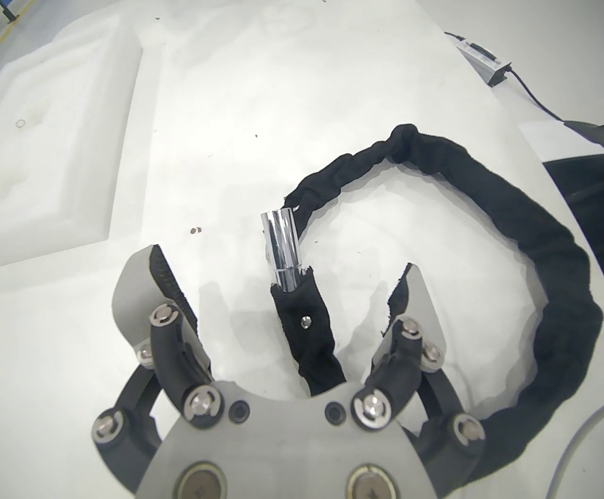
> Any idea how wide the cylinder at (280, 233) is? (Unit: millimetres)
19 millimetres
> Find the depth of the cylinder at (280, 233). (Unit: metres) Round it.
0.13 metres
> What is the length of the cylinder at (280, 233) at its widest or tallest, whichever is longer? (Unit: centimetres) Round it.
5 centimetres
